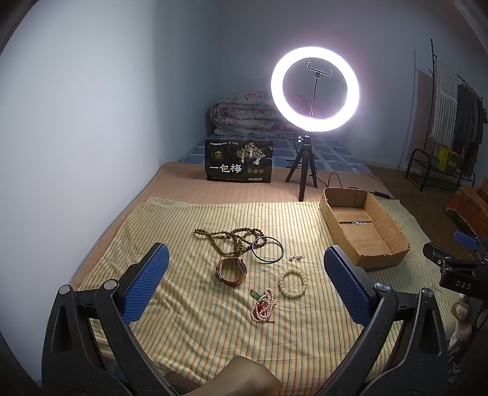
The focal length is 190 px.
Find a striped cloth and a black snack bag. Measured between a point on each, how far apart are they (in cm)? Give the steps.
Striped cloth: at (189, 328), depth: about 23.2 cm
Black snack bag: at (239, 160), depth: about 63.7 cm
Offset across the image: about 33.5 cm
Depth offset = 63.7 - 23.2 = 40.5 cm
Distance = sqrt(offset across the image^2 + depth offset^2) = sqrt(33.5^2 + 40.5^2) = 52.6 cm
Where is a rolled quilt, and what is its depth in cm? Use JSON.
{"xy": [244, 114], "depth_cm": 123.0}
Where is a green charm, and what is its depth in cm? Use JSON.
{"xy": [255, 294], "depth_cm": 30.0}
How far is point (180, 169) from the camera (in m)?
0.74
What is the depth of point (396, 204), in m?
0.53
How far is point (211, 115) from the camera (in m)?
1.23
